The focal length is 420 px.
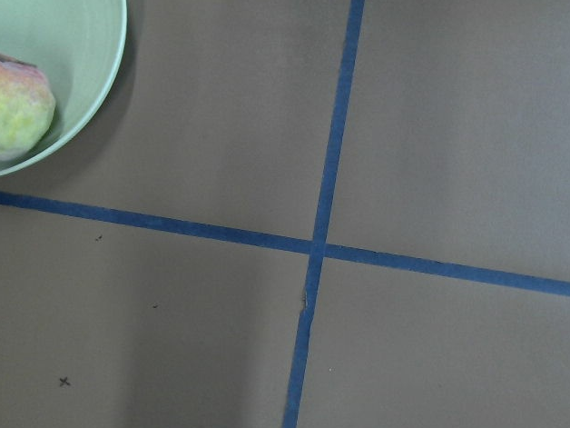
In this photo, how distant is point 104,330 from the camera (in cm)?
30.8

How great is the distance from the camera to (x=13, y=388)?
0.31m

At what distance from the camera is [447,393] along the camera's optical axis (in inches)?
11.86

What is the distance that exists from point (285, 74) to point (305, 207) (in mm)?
100

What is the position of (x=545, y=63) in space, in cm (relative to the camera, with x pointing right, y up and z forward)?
(19.3, 11.2, 30.9)

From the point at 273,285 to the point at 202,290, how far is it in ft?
0.17

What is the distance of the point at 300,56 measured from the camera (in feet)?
1.03

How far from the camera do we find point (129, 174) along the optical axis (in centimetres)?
31.2

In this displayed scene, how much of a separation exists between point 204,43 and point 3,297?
241 mm

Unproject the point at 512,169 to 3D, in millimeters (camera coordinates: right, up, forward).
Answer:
(166, 33, 307)

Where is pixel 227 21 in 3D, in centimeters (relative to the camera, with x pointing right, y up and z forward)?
(-4.3, 14.5, 31.5)

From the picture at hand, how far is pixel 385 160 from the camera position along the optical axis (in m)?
0.31

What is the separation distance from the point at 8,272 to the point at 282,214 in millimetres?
208

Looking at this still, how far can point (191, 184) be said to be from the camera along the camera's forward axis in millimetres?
311

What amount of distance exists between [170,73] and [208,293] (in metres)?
0.17

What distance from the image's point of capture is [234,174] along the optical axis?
311 mm

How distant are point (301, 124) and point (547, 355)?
244 mm

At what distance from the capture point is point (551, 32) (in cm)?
31.0
